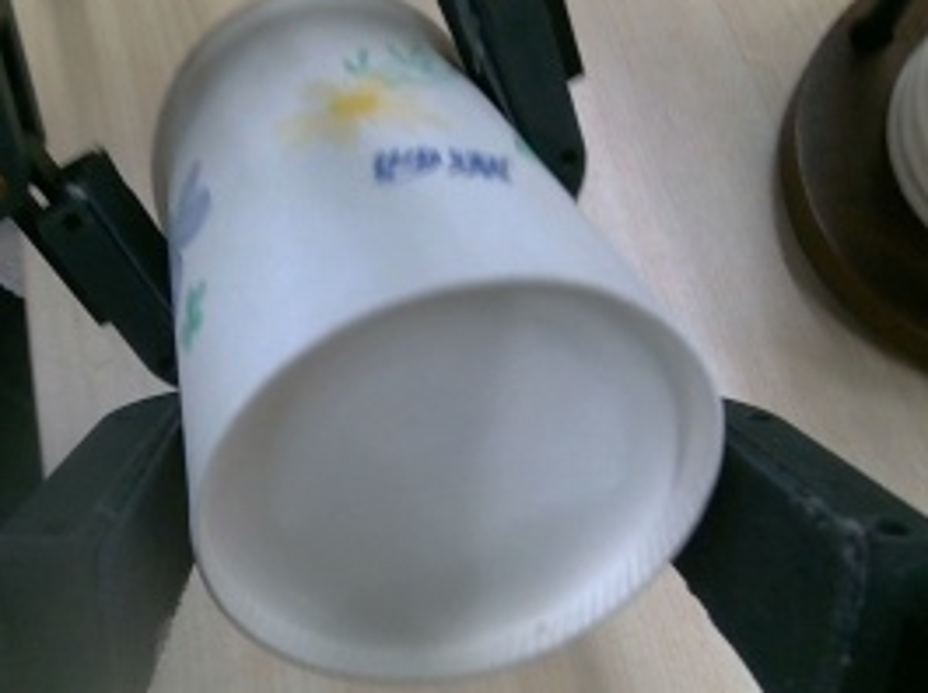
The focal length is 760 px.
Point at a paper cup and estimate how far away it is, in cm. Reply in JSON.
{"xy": [453, 435], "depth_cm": 7.7}
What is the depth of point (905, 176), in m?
0.149
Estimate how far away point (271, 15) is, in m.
0.112
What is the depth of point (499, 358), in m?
0.064
